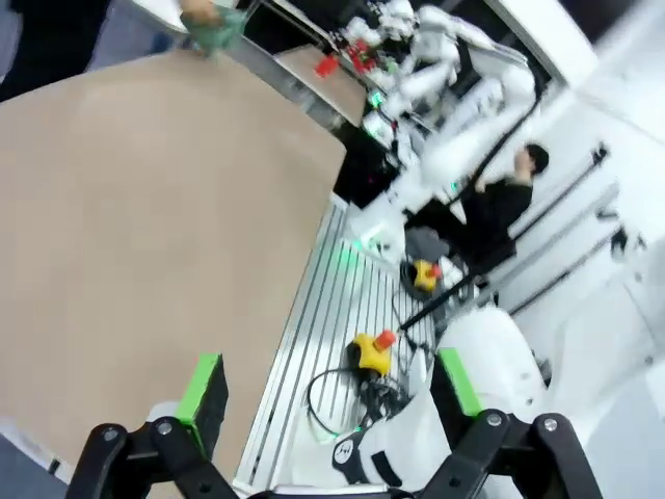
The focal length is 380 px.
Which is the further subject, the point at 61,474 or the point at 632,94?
the point at 632,94

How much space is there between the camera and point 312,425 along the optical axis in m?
0.623

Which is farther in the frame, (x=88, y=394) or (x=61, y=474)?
(x=88, y=394)

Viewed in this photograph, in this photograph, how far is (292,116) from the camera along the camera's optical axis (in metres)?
1.101

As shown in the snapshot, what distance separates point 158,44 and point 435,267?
2.277 meters

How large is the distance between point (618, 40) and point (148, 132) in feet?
15.942

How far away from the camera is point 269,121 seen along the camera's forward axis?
971mm

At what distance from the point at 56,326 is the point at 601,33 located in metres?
4.948

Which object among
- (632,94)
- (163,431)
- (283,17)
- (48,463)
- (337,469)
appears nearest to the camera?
(163,431)

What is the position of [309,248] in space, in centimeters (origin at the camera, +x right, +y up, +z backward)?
(-4.3, 1.2, -71.5)

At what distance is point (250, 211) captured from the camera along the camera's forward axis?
66.3cm

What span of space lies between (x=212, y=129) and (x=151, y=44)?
2.074m

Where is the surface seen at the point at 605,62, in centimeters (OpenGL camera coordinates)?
(311.1, 219.1, -307.7)

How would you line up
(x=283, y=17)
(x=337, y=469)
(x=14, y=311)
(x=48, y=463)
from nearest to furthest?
(x=48, y=463) < (x=14, y=311) < (x=337, y=469) < (x=283, y=17)

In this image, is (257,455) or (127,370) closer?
(127,370)

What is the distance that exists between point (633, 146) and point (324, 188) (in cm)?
282.3

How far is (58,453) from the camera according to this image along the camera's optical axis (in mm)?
240

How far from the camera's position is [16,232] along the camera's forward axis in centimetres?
32.7

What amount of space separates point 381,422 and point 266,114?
2.704 ft

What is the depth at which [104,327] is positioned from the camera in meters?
0.353

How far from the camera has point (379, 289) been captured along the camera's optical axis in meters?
1.093

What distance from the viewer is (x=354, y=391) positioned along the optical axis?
761mm

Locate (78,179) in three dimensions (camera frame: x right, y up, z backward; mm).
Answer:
(-353, 106, -436)
